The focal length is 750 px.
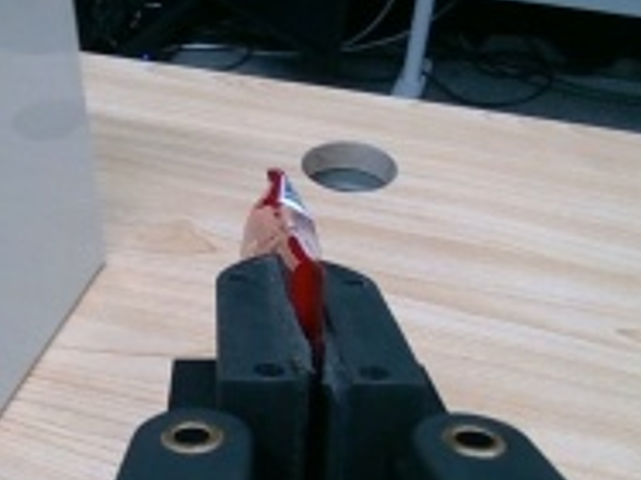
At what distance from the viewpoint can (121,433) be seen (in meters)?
0.252

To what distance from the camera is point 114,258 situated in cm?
32.8

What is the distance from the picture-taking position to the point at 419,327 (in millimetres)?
308

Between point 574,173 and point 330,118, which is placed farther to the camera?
point 330,118

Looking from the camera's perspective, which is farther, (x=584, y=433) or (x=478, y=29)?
(x=478, y=29)

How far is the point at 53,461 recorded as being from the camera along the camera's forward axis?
241 millimetres

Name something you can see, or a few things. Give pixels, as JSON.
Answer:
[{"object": "red sachet", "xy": [286, 238]}]

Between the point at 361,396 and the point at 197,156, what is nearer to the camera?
the point at 361,396

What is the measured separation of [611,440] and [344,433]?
0.727 ft

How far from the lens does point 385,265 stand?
13.36 inches

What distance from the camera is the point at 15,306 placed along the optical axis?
0.824 feet

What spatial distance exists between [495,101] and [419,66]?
0.647 feet

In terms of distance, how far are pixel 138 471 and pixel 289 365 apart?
0.022 meters

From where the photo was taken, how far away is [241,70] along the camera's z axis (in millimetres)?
1859

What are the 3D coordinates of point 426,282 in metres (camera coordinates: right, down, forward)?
(0.045, 0.019, 0.331)

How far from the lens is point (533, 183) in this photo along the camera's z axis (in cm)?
40.1

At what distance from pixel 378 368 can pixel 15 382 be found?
0.217 m

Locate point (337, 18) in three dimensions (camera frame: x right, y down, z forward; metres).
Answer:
(0.029, -0.449, 1.574)
